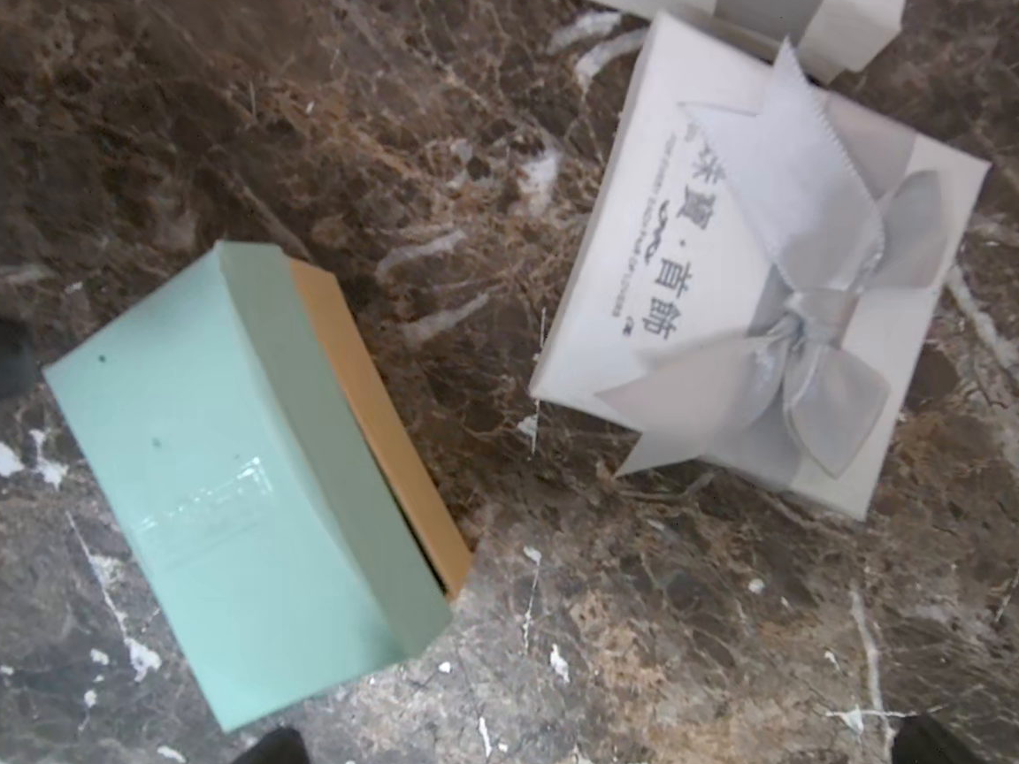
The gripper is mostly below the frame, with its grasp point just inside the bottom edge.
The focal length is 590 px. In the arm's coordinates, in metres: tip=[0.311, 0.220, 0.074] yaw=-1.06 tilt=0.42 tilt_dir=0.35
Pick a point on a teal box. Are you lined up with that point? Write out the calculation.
Teal box: at (231, 478)
Spot straight below the gripper: (583, 607)
Error right in the picture ≈ -0.071 m
Error up in the picture ≈ 0.037 m
Picture right, in the arm's axes = (cos(yaw), sin(yaw)) = (cos(-1.06), sin(-1.06)) = (0.489, -0.872)
Picture up, in the arm's axes = (-sin(yaw), cos(yaw)) = (0.872, 0.489)
Move = error right × picture right + error up × picture up = -0.071 × (0.489, -0.872) + 0.037 × (0.872, 0.489) = (-0.002, 0.080) m
Goal = tip + move = (0.311, 0.220) + (-0.002, 0.080) = (0.309, 0.300) m
Length of the move = √((-0.002)² + 0.080²) = 0.080 m
Lined up (within 0.02 m)? 0.080 ≥ 0.02, so no
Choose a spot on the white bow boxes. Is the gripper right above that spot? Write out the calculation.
White bow boxes: at (753, 275)
Spot straight below the gripper: (583, 607)
Error right in the picture ≈ 0.030 m
Error up in the picture ≈ 0.075 m
Picture right, in the arm's axes = (cos(yaw), sin(yaw)) = (cos(-1.06), sin(-1.06)) = (0.489, -0.872)
Picture up, in the arm's axes = (-sin(yaw), cos(yaw)) = (0.872, 0.489)
Move = error right × picture right + error up × picture up = 0.030 × (0.489, -0.872) + 0.075 × (0.872, 0.489) = (0.080, 0.011) m
Goal = tip + move = (0.311, 0.220) + (0.080, 0.011) = (0.391, 0.231) m
Length of the move = √(0.080² + 0.011²) = 0.081 m
Lined up (within 0.02 m)? 0.081 ≥ 0.02, so no
